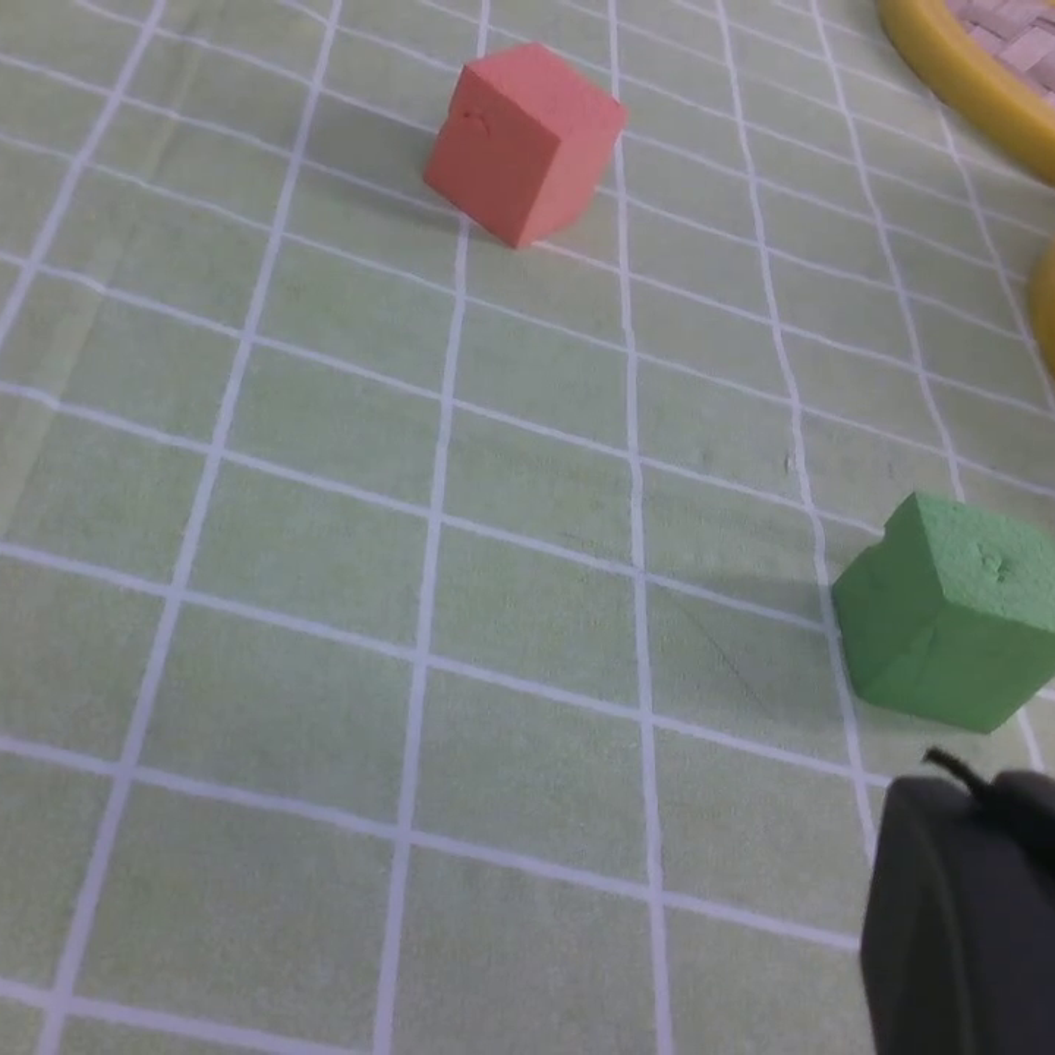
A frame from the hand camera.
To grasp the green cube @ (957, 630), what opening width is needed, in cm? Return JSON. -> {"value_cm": 4.6}
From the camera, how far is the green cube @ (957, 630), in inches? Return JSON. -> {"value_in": 10.7}
